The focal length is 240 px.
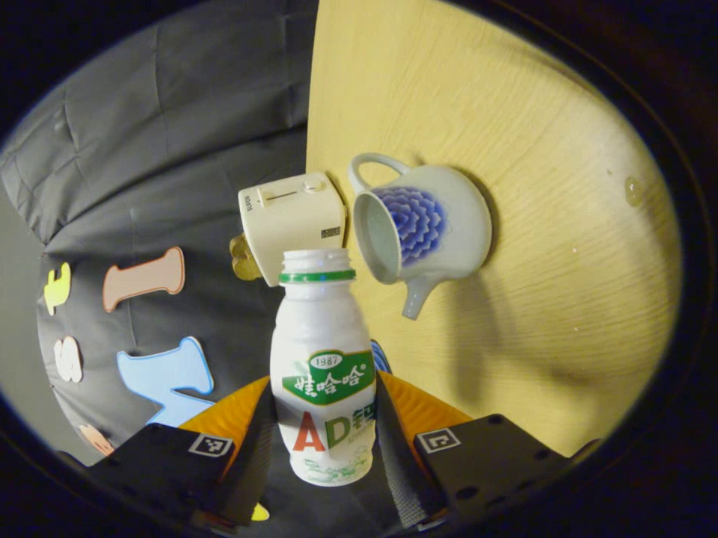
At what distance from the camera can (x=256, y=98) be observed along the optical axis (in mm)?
441

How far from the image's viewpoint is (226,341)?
1.518ft

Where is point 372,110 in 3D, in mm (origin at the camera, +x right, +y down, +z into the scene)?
(22, -180, 191)

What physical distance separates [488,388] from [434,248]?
14.1cm

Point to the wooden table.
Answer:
[513, 112]

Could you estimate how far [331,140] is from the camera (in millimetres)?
327

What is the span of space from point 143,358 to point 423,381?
64.4 centimetres

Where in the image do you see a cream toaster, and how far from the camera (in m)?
(289, 217), 0.342 m

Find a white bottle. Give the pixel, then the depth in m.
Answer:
(327,373), 0.102 m

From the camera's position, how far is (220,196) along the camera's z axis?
57.6cm

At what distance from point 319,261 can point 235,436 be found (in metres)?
0.100

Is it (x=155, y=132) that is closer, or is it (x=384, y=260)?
(x=384, y=260)

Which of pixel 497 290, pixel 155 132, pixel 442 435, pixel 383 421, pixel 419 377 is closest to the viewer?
pixel 442 435

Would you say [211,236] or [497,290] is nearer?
[497,290]

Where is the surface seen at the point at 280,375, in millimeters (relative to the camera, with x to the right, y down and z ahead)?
(-37, 61, 105)

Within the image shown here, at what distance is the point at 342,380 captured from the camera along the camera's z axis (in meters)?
0.104

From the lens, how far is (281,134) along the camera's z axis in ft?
1.649

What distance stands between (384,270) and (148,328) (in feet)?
2.105

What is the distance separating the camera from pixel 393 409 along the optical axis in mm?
97

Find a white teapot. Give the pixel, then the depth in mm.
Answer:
(438,225), 114 mm

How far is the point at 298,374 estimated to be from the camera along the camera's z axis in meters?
0.101
